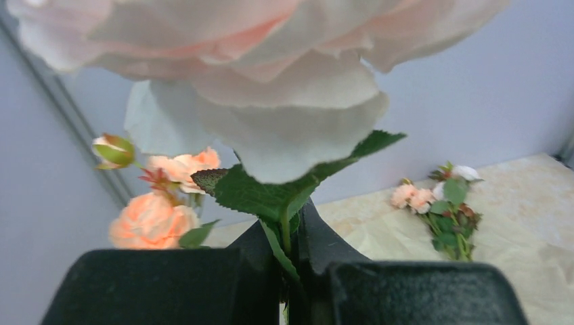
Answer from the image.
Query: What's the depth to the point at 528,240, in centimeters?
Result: Around 65.8 cm.
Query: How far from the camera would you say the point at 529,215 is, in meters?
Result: Around 0.710 m.
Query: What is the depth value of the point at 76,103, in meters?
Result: The camera is 0.514 m from the point at 76,103.
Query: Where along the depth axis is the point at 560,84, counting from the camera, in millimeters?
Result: Around 722 mm.
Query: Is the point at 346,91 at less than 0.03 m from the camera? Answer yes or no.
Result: No
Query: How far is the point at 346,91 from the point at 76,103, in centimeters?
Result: Somewhere around 60.7 cm.
